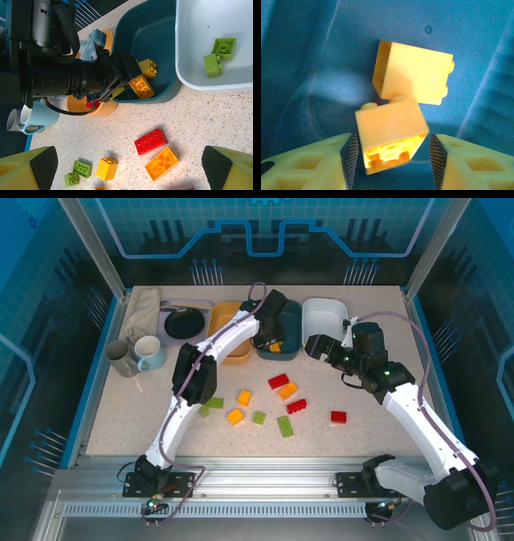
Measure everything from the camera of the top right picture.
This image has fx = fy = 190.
how far to strafe and how far to raise or lower to aim at the tilted orange-yellow brick at <390, 134>
Measure in centimetres.
-> Left 0.2 centimeters; up 0.9 centimeters
to reach the dark teal tub at <453, 3> the gripper should move how much each direction in its frame
Options: right 4.3 centimeters; up 5.8 centimeters; forward 7.9 centimeters | left 4.3 centimeters; up 5.8 centimeters; forward 7.9 centimeters | left 4.3 centimeters; down 5.8 centimeters; forward 7.9 centimeters | right 4.3 centimeters; down 5.8 centimeters; forward 7.9 centimeters
-> right 4.3 centimeters; up 5.8 centimeters; forward 7.9 centimeters
